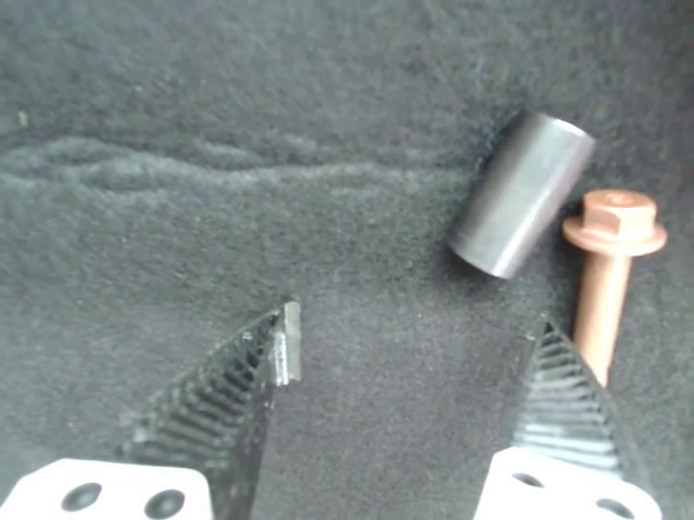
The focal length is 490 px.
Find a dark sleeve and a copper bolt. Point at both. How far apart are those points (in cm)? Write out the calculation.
Dark sleeve: pixel (522, 195), depth ~ 11.4 cm
Copper bolt: pixel (607, 271), depth ~ 12.6 cm
Difference in the image plane ~ 3.2 cm
Depth difference = 12.6 - 11.4 = 1.2 cm
Total distance = sqrt(difference in the image plane**2 + depth difference**2) = sqrt(3.2**2 + 1.2**2) = 3.4 cm
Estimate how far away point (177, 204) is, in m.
0.126
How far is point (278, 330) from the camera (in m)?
0.121
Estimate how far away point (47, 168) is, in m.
0.123
